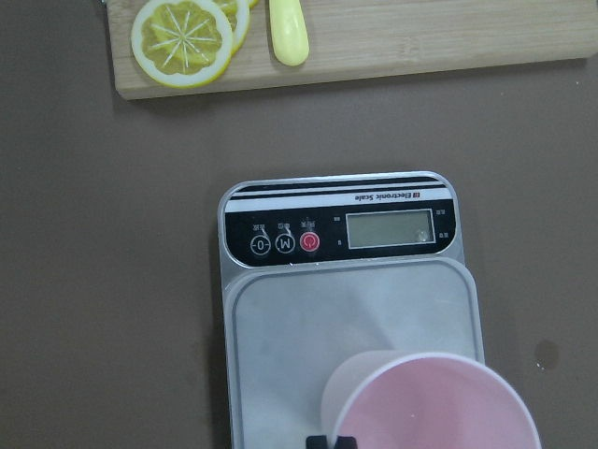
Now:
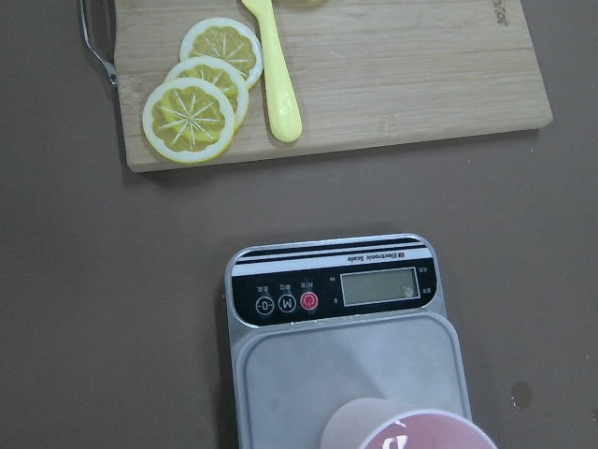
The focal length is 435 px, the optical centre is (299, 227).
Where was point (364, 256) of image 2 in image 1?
[374, 195]
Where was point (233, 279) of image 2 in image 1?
[226, 215]
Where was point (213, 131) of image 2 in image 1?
[208, 52]
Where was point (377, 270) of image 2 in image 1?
[387, 211]
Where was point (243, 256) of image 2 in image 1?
[238, 191]
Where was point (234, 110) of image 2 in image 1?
[233, 29]
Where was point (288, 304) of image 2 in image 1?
[286, 244]
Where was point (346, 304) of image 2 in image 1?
[351, 246]
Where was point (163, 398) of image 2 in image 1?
[153, 339]
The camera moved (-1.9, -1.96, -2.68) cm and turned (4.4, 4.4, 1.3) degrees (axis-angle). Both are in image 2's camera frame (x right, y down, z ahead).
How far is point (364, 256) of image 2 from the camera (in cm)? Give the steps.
Match in image 1: (374, 195)
Lens distortion: small
Corrected for the turn = (374, 195) rotated by (-4.4, -4.4, -1.3) degrees = (339, 227)
Parallax in y = 227 - 256 = -29 px
Pixels from centre = 227 - 227 = 0 px
Depth = (focal length × move down - pixels from centre × move ahead) / parallax = (435 × (-1.96) - 0 × (-2.68)) / (-29) = (-852.6 - 0) / (-29) = -852.6 / (-29) = 29.4 cm
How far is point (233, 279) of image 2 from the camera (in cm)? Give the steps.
Match in image 1: (226, 215)
Lens distortion: small
Corrected for the turn = (226, 215) rotated by (-4.4, -4.4, -1.3) degrees = (191, 251)
Parallax in x = 191 - 233 = -42 px
Pixels from centre = 191 - 299 = -108 px
Depth = (focal length × move right - pixels from centre × move ahead) / parallax = (435 × (-1.9) - (-108) × (-2.68)) / (-42) = (-826.5 - 289.44) / (-42) = -1115.94 / (-42) = 26.6 cm
